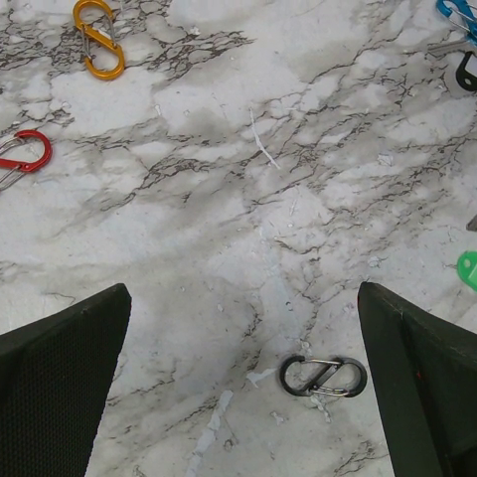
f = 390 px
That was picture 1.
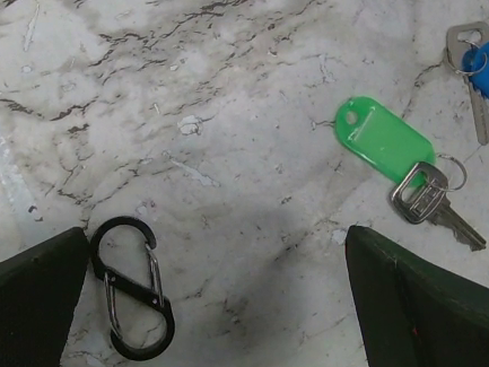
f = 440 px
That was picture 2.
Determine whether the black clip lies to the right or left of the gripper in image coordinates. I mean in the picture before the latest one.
right
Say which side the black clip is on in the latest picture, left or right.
left
